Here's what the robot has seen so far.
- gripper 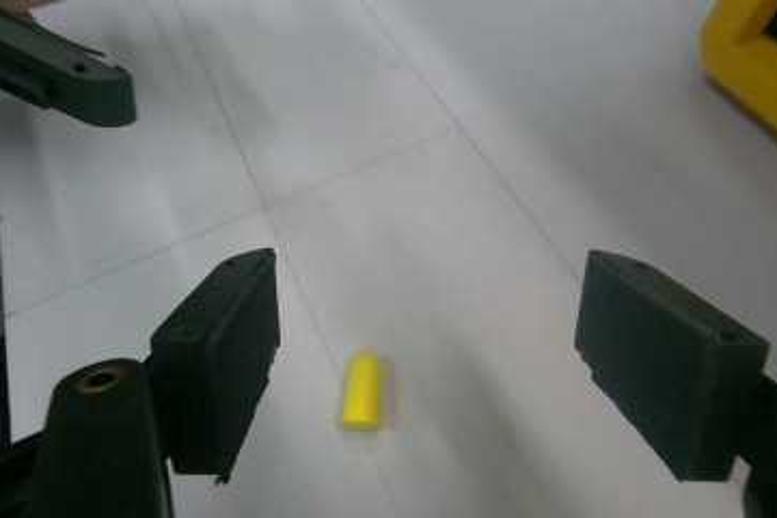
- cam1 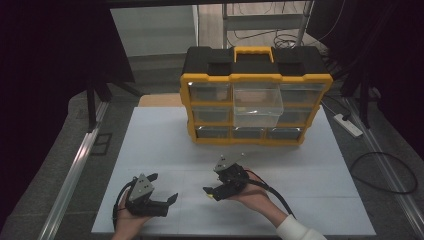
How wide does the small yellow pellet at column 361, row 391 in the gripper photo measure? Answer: 1.2 cm
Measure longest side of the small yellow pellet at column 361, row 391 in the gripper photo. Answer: 2.5 cm
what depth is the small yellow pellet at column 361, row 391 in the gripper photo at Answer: 14.6 cm
